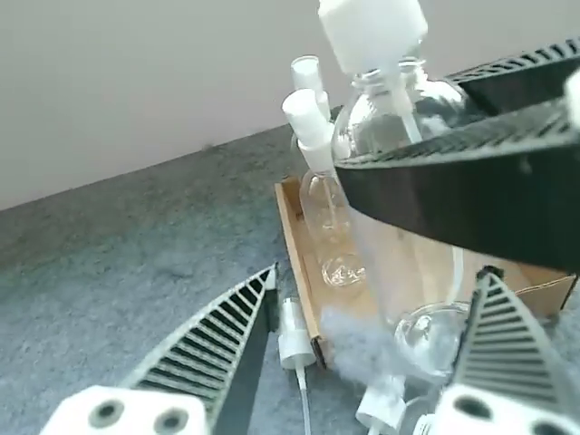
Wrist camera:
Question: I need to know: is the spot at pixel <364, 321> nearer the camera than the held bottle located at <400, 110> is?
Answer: no

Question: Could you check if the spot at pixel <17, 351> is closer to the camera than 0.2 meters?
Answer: no

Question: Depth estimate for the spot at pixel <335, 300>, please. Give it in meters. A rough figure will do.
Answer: 0.29 meters

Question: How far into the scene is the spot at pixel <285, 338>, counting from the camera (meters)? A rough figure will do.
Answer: 0.26 meters

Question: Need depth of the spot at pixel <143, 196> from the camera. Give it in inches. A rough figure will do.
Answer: 17 inches

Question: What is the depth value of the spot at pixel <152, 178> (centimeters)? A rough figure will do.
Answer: 46 centimeters

